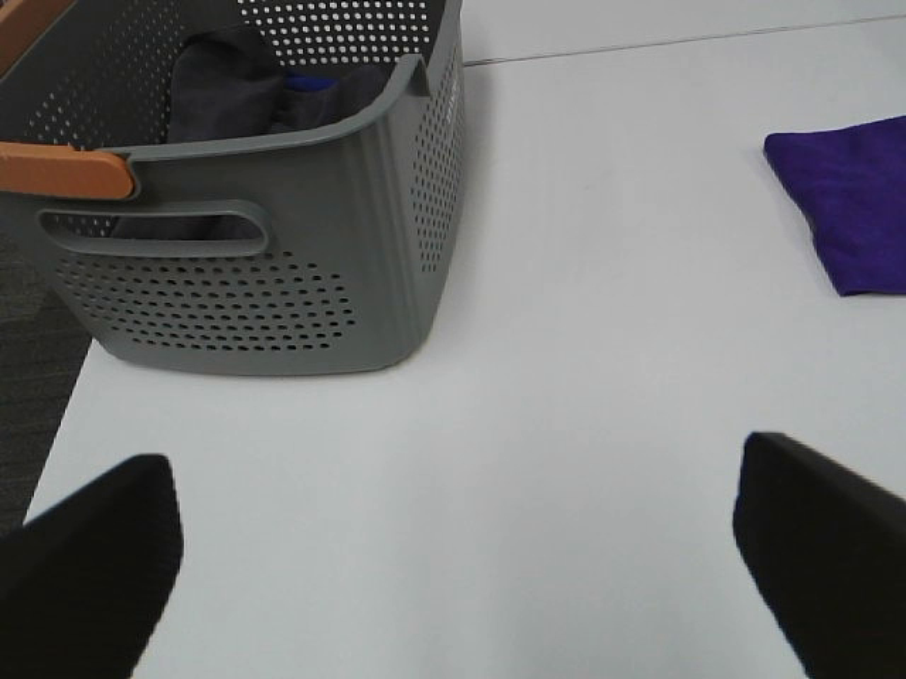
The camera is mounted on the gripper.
**Robot, how far forward along the gripper's axis is the towel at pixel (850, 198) from your fingertips in millimeters? No need to be exact.**
350 millimeters

**How much do the fingers need to go left or right to get in line with the grey perforated basket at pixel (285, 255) in millimeters? No need to be exact.**
Left by 75 millimeters

**Does the towel lie left or right of the jaws?**
Right

